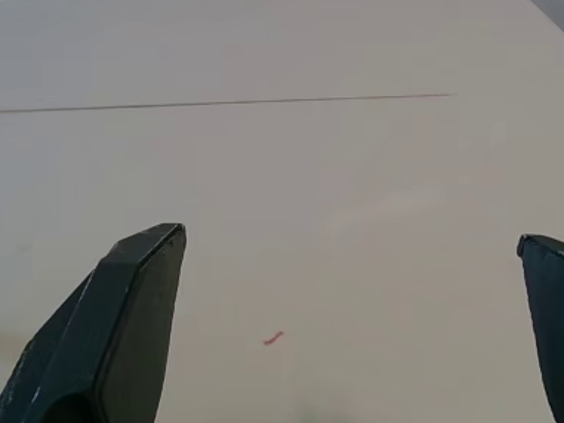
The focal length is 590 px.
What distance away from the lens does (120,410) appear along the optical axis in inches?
3.24

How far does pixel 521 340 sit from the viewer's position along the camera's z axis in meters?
0.22

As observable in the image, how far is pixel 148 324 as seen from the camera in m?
0.10

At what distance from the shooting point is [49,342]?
8.1 cm

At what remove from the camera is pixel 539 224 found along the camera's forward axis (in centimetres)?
26.9
